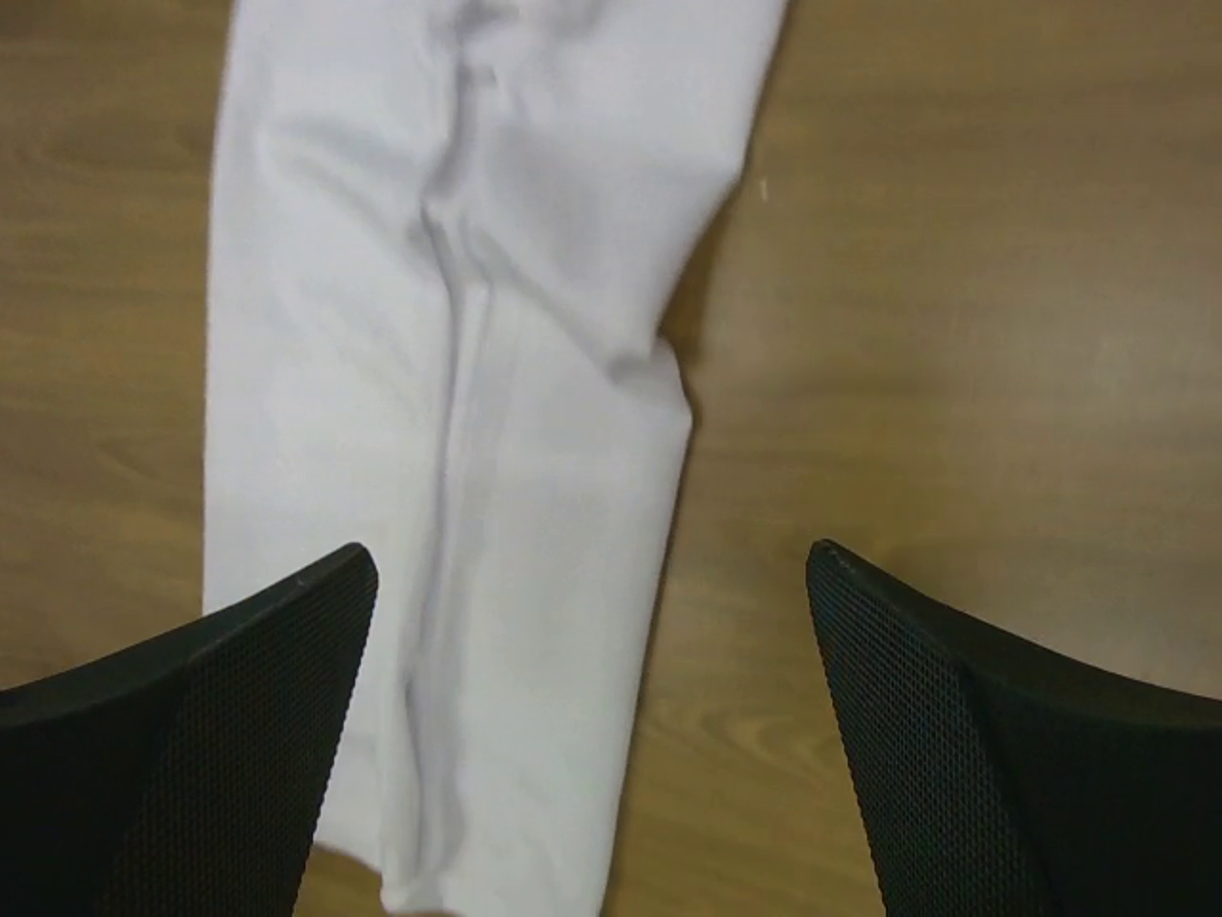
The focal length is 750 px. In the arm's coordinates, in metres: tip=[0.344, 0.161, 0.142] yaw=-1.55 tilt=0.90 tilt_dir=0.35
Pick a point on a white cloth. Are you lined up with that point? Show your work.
White cloth: at (468, 191)
Where the gripper would land if lowered straight down: (728, 506)
Offset right in the image ≈ -0.099 m
Offset up in the image ≈ 0.118 m
Image right, in the arm's axes = (cos(yaw), sin(yaw)) = (cos(-1.55), sin(-1.55)) = (0.021, -1.000)
Image up, in the arm's axes = (-sin(yaw), cos(yaw)) = (1.000, 0.021)
Move = offset right * image right + offset up * image up = -0.099 * (0.021, -1.000) + 0.118 * (1.000, 0.021) = (0.116, 0.101) m
Goal = tip + move = (0.344, 0.161) + (0.116, 0.101) = (0.460, 0.262) m
Length of the move = sqrt(0.116^2 + 0.101^2) = 0.154 m
Lined up (within 0.02 m)? 0.154 >= 0.02, so no
